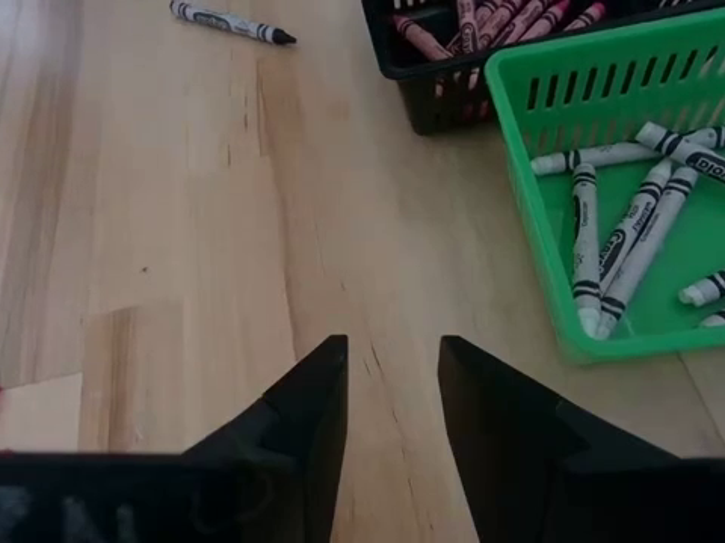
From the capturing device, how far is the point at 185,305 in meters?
0.212

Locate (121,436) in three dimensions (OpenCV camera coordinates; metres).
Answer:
(-0.095, 0.065, 0.189)

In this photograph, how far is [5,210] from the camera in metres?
0.252

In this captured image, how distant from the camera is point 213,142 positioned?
252mm

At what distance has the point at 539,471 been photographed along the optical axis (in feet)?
0.207

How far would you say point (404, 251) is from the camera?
20.9 centimetres

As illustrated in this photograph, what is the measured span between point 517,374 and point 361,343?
112mm

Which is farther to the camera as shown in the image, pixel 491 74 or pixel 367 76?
pixel 367 76

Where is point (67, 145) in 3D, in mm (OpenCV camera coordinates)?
(-164, -70, 267)

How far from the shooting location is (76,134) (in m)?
0.270

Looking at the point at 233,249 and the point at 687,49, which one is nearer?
the point at 687,49

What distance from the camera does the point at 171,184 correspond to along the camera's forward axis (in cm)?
24.4

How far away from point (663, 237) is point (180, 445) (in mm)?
201

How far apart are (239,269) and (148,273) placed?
0.144ft

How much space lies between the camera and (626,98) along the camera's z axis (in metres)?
0.191

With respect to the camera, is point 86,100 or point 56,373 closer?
point 56,373
